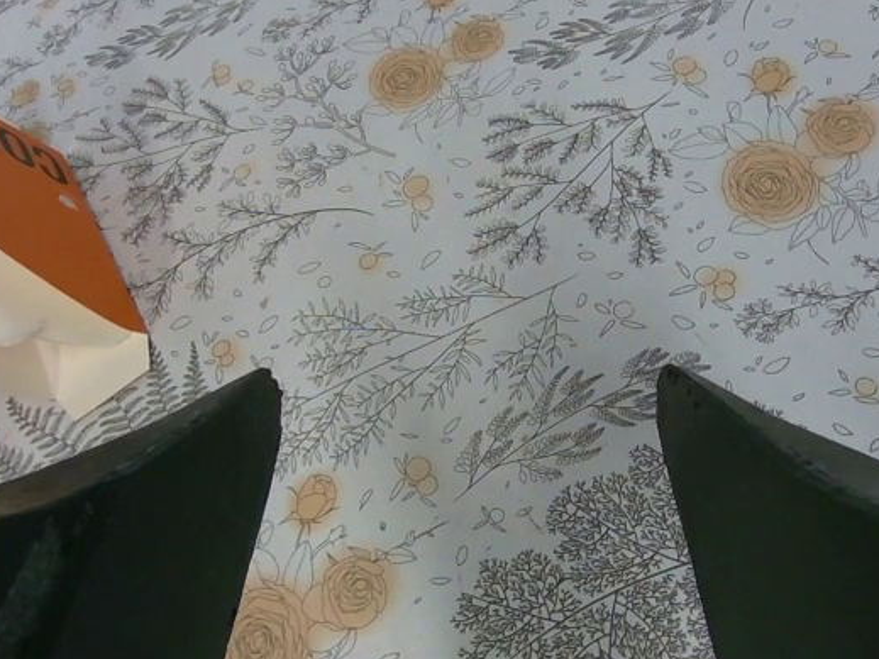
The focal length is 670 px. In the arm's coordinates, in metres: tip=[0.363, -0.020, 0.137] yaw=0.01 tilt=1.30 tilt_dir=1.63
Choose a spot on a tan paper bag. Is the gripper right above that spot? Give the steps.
Tan paper bag: pixel (31, 312)
Going straight down, the gripper lands at: (532, 477)
Offset right in the picture ~ -0.197 m
Offset up in the picture ~ 0.065 m
Picture right, in the arm's axes = (cos(yaw), sin(yaw)) = (cos(0.01), sin(0.01)) = (1.000, 0.010)
Picture up, in the arm's axes = (-sin(yaw), cos(yaw)) = (-0.010, 1.000)
Move = offset right * picture right + offset up * picture up = -0.197 * (1.000, 0.010) + 0.065 * (-0.010, 1.000) = (-0.198, 0.063) m
New position = tip + move = (0.363, -0.020) + (-0.198, 0.063) = (0.165, 0.043) m
Distance to move = sqrt((-0.198)**2 + 0.063**2) = 0.208 m
Lined up (within 0.02 m)? 0.208 >= 0.02, so no
